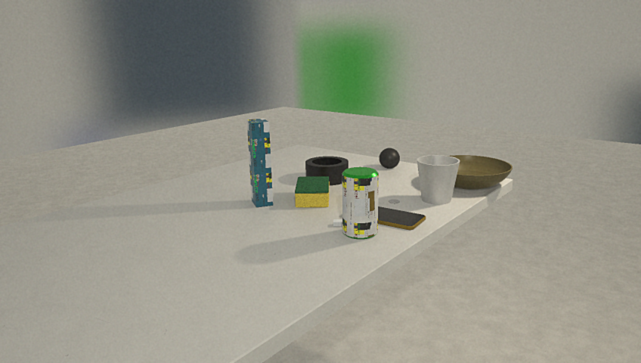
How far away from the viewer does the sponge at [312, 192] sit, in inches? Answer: approximately 43.8 inches
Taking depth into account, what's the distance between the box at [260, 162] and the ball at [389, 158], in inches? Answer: approximately 16.5 inches
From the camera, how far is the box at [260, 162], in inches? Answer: approximately 43.5 inches
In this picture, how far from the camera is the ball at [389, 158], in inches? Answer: approximately 54.5 inches
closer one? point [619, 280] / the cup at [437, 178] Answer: the cup at [437, 178]
